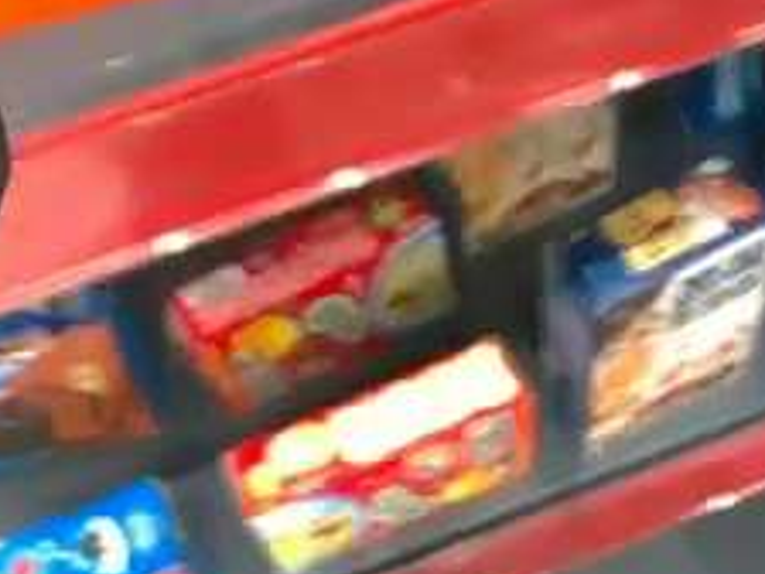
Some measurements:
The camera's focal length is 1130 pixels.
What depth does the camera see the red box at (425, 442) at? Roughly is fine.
0.54 meters
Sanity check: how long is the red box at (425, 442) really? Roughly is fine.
0.15 meters
